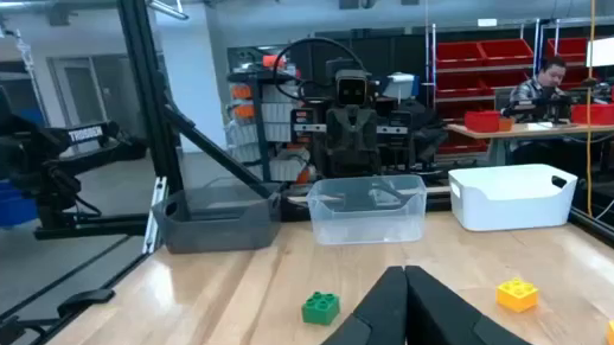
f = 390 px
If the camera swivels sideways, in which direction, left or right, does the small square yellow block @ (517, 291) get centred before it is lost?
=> Right.
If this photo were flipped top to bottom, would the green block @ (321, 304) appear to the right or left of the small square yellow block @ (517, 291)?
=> Left.
